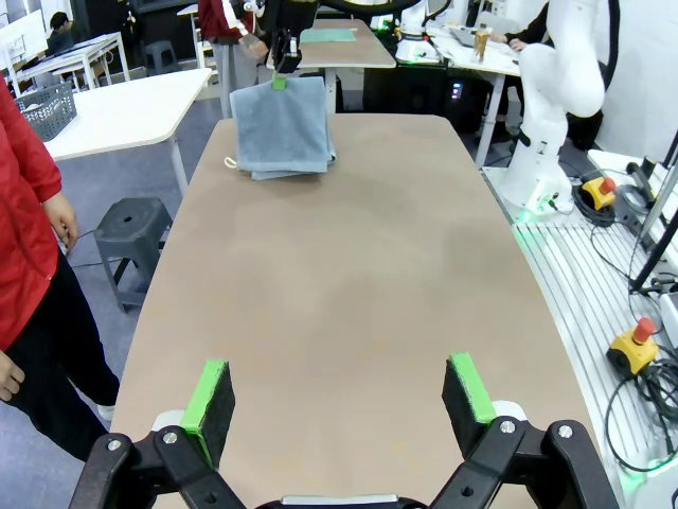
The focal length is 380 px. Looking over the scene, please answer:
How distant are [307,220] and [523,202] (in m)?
0.57

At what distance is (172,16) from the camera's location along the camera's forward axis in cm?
354.2

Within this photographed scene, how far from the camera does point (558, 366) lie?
17.56 inches

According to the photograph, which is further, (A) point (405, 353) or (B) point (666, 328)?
(B) point (666, 328)

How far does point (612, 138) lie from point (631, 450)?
3.24 metres

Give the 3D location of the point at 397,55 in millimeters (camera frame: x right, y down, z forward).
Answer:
(307, -1034, 1725)

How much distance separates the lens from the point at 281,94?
64.8 centimetres

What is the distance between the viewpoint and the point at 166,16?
3526mm

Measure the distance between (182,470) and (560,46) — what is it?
0.84 m

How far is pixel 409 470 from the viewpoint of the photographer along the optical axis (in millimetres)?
367

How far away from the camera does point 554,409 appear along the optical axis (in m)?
0.40

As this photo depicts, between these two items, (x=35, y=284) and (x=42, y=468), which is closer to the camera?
(x=35, y=284)

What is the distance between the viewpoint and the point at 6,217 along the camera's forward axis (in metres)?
0.47

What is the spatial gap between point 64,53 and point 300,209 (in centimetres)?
395.1

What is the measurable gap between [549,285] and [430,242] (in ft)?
1.09

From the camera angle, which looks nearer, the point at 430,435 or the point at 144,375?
the point at 430,435

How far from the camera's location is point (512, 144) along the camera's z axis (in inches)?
104.41

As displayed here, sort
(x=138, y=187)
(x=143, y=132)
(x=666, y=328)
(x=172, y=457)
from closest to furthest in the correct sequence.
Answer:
1. (x=172, y=457)
2. (x=666, y=328)
3. (x=143, y=132)
4. (x=138, y=187)

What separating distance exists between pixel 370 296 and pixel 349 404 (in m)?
0.16

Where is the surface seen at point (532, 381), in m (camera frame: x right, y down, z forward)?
(0.252, 0.153, 0.435)

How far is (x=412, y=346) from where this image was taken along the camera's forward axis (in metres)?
0.48

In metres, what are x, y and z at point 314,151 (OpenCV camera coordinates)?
(-0.042, -0.209, 0.705)

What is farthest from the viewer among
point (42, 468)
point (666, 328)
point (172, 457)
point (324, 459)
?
point (42, 468)
